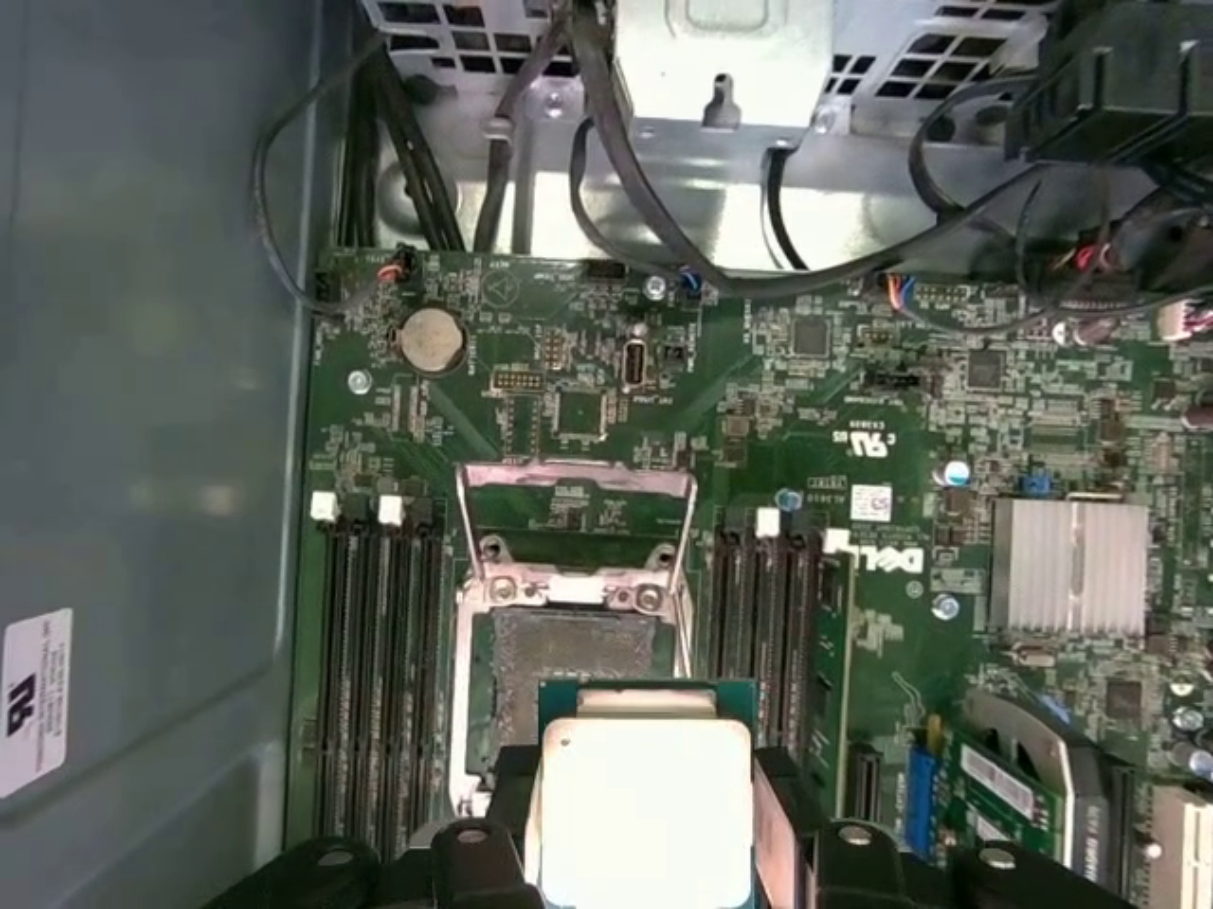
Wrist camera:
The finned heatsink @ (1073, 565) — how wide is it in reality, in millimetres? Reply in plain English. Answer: The real-world width of the finned heatsink @ (1073, 565) is close to 45 mm.
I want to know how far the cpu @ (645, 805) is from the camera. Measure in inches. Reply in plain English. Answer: The depth of the cpu @ (645, 805) is 5.9 in.
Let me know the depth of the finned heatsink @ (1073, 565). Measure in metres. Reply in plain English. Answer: Looking through the camera, the finned heatsink @ (1073, 565) is about 0.233 m away.
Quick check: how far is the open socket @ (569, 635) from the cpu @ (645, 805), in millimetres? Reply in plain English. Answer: The estimated distance from the cpu @ (645, 805) to the open socket @ (569, 635) is 95 mm.
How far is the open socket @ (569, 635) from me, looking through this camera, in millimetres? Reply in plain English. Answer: From the lens, the open socket @ (569, 635) is about 241 mm away.
